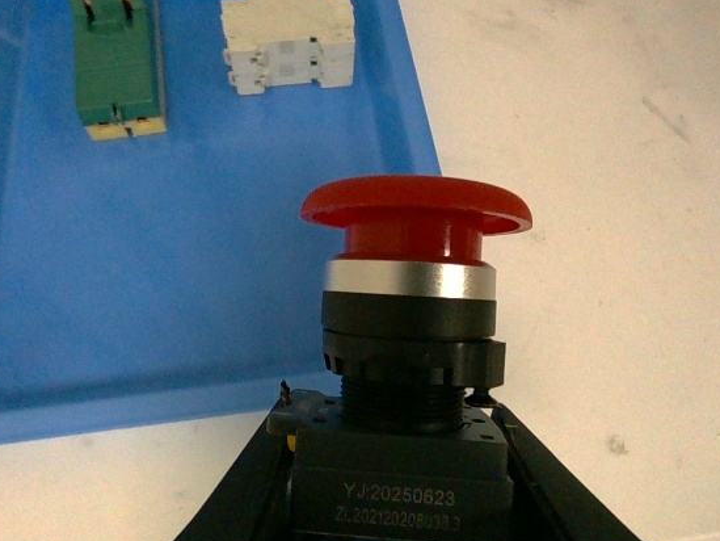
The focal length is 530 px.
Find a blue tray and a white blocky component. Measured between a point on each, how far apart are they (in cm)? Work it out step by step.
Blue tray: pixel (121, 282), depth ≈ 27.6 cm
White blocky component: pixel (290, 33), depth ≈ 30.0 cm
Difference across the image ≈ 16.8 cm
Depth difference = 30.0 - 27.6 = 2.4 cm
Total distance = √(difference across the image² + depth difference²) = √(16.8² + 2.4²) = 17.0 cm
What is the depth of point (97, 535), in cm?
23.4
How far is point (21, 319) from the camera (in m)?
0.267
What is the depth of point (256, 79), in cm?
31.5
